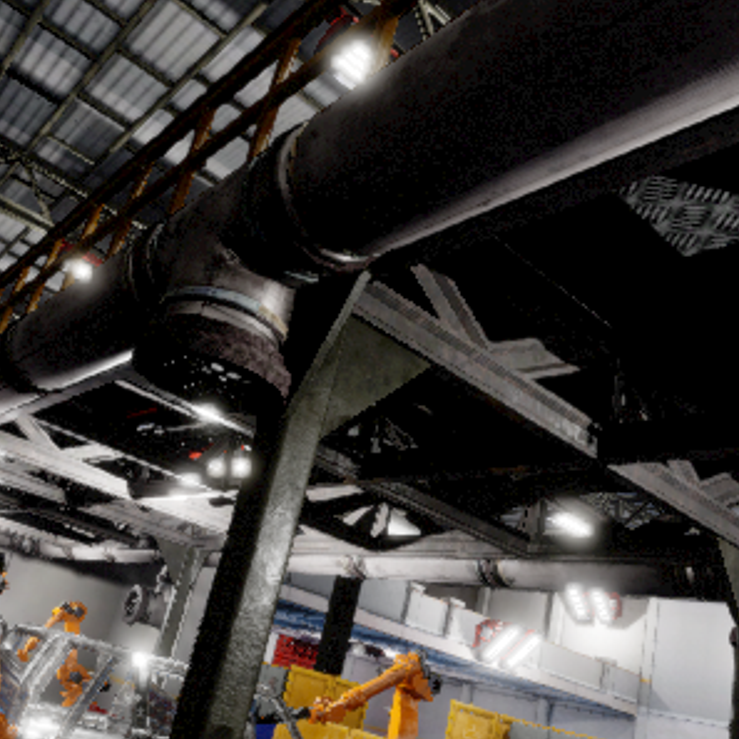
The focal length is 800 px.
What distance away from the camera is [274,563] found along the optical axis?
9.37 feet

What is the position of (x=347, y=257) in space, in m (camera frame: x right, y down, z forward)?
(-0.09, -0.37, 2.73)

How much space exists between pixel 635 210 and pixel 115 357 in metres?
2.61

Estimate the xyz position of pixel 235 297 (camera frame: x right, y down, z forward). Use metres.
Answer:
(-0.49, -0.25, 2.82)

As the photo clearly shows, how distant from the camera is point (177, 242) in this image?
311 cm

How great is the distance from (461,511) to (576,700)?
80.8ft

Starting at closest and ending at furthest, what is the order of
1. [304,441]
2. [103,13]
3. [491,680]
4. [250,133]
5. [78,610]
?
[304,441] < [103,13] < [250,133] < [78,610] < [491,680]

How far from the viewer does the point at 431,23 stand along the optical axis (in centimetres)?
887

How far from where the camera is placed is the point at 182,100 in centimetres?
1145

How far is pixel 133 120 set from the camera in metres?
12.1

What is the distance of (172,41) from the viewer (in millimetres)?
10428

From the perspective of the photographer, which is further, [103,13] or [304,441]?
[103,13]

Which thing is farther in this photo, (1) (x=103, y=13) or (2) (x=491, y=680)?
(2) (x=491, y=680)

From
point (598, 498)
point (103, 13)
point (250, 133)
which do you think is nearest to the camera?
point (103, 13)

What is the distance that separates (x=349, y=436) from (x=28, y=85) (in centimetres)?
801

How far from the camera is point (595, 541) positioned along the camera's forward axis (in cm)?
653

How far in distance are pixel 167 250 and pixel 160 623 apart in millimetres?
9875

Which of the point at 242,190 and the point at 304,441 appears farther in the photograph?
the point at 304,441

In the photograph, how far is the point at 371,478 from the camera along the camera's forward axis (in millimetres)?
5717

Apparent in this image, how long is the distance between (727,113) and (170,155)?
463 inches

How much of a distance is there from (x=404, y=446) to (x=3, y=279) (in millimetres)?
5614

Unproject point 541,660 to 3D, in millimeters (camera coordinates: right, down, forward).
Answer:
(5406, 9369, 25356)

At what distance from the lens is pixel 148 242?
337 centimetres
